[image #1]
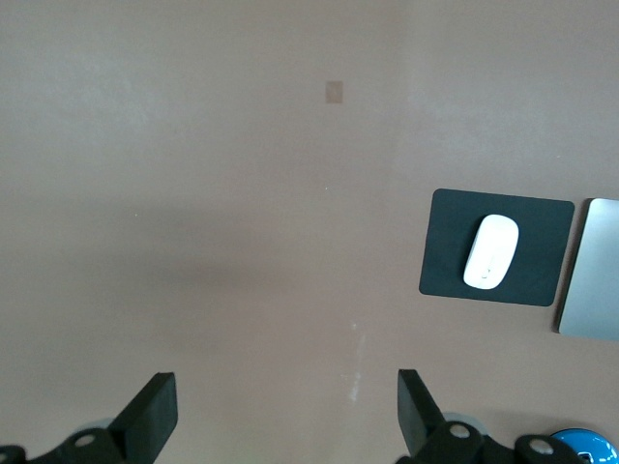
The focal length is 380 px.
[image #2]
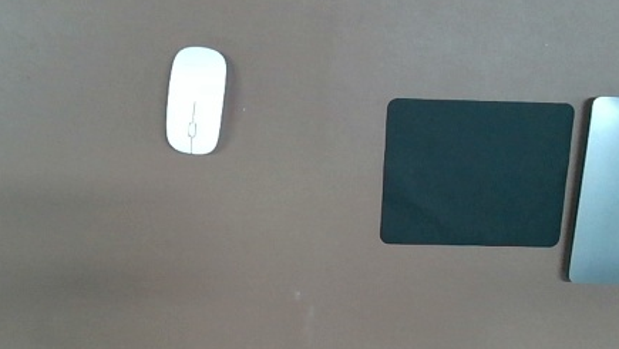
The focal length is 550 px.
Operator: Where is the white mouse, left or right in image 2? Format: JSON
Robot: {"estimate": "left"}
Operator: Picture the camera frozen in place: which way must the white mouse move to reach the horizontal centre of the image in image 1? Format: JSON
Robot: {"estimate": "left"}
